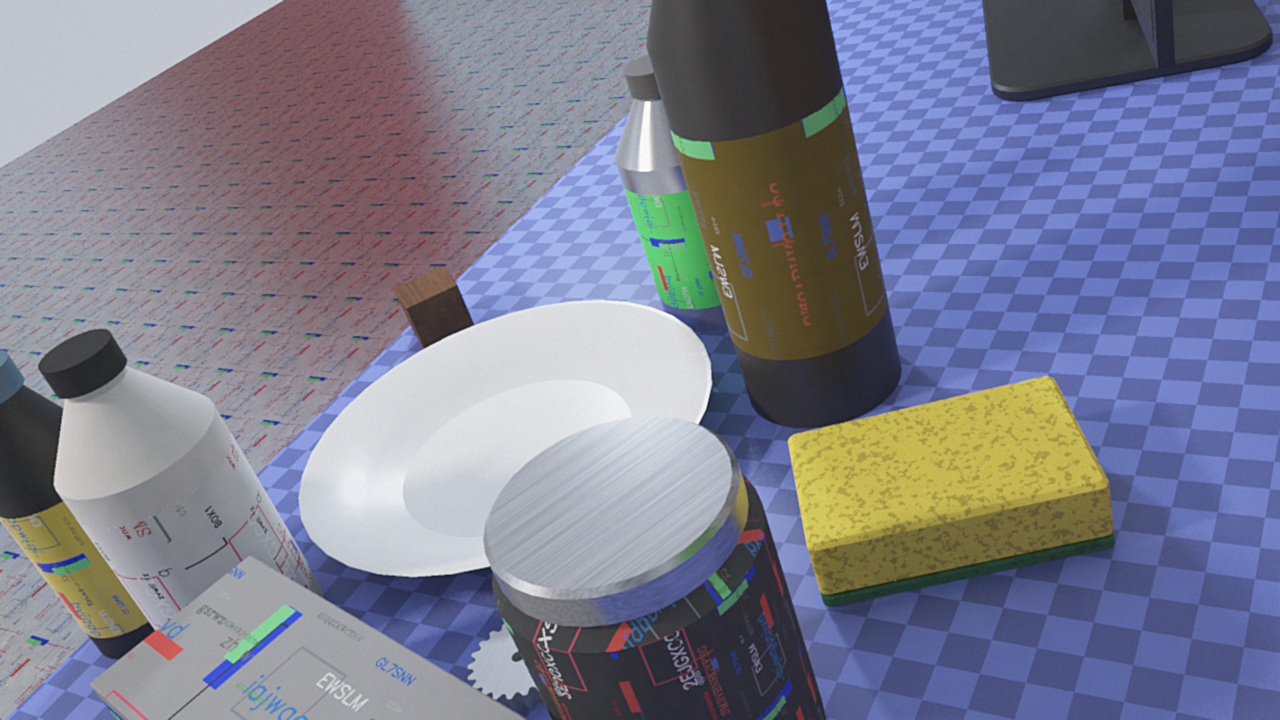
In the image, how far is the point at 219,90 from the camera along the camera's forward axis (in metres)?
4.922

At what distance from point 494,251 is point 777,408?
322 mm

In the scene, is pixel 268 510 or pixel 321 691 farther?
pixel 268 510

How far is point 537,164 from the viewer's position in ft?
10.684

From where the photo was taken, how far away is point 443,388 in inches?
26.18

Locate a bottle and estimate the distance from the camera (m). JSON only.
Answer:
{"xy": [158, 480], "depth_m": 0.476}

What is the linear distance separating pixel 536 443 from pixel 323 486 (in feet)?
0.356

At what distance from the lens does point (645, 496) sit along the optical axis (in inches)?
14.15

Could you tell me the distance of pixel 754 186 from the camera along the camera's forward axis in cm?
49.3

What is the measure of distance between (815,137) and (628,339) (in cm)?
19.2

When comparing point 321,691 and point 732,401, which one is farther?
point 732,401

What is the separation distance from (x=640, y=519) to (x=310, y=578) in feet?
0.843

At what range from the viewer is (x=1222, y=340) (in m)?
0.529

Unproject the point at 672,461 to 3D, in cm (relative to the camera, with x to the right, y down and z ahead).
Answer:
(1.0, 3.1, 37.0)

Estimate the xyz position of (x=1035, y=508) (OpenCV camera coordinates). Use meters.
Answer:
(0.145, 0.054, 0.438)

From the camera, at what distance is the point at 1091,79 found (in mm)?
760

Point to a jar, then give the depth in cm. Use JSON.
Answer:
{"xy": [647, 580], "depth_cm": 33.1}

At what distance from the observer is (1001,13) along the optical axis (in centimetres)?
88.9

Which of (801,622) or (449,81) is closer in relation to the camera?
(801,622)
